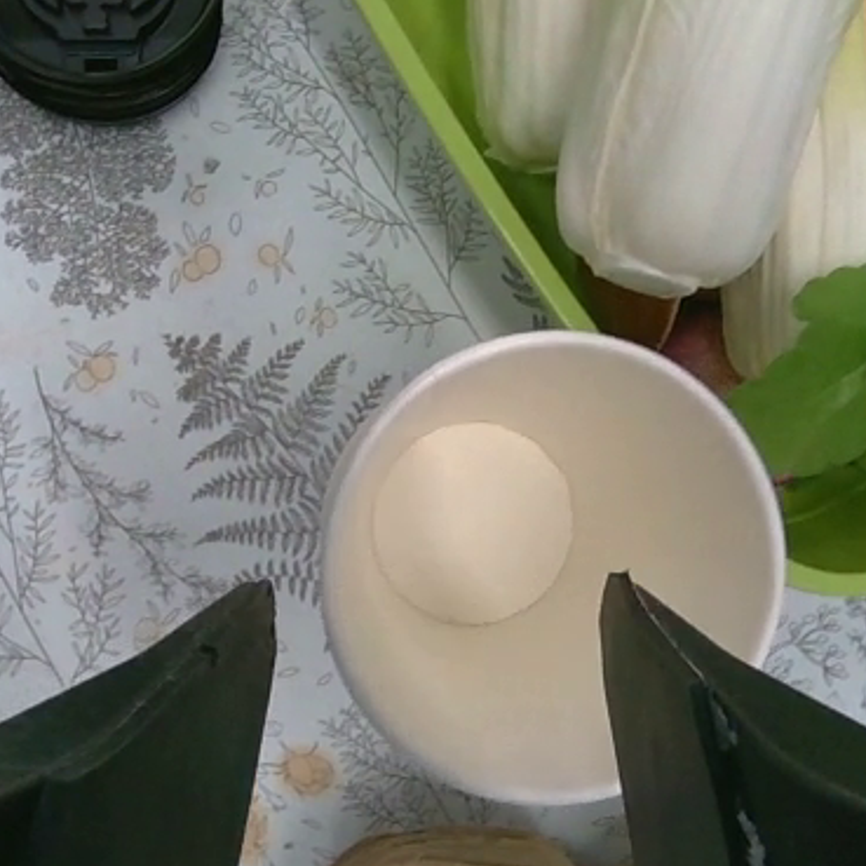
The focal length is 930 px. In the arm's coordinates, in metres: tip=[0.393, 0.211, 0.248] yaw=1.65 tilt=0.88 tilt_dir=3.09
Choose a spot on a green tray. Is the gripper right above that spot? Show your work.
Green tray: at (860, 538)
Where the gripper would land: (380, 550)
Error right in the image: about 0.189 m
Error up in the image: about -0.002 m
Image right, in the arm's axes = (cos(yaw), sin(yaw)) = (cos(1.65), sin(1.65)) = (-0.079, 0.997)
Image up, in the arm's axes = (-sin(yaw), cos(yaw)) = (-0.997, -0.079)
Move = error right * image right + error up * image up = 0.189 * (-0.079, 0.997) + (-0.002) * (-0.997, -0.079) = (-0.013, 0.189) m
Goal = tip + move = (0.393, 0.211) + (-0.013, 0.189) = (0.380, 0.400) m
Length of the move = sqrt((-0.013)^2 + 0.189^2) = 0.189 m
Lined up (within 0.02 m)? 0.189 >= 0.02, so no
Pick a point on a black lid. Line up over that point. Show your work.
Black lid: at (88, 5)
Where the gripper would land: (380, 550)
Error right in the image: about -0.097 m
Error up in the image: about 0.186 m
Image right, in the arm's axes = (cos(yaw), sin(yaw)) = (cos(1.65), sin(1.65)) = (-0.079, 0.997)
Image up, in the arm's axes = (-sin(yaw), cos(yaw)) = (-0.997, -0.079)
Move = error right * image right + error up * image up = -0.097 * (-0.079, 0.997) + 0.186 * (-0.997, -0.079) = (-0.178, -0.111) m
Goal = tip + move = (0.393, 0.211) + (-0.178, -0.111) = (0.215, 0.100) m
Length of the move = sqrt((-0.178)^2 + (-0.111)^2) = 0.210 m
Lined up before moving (within 0.02 m)? 0.210 >= 0.02, so no
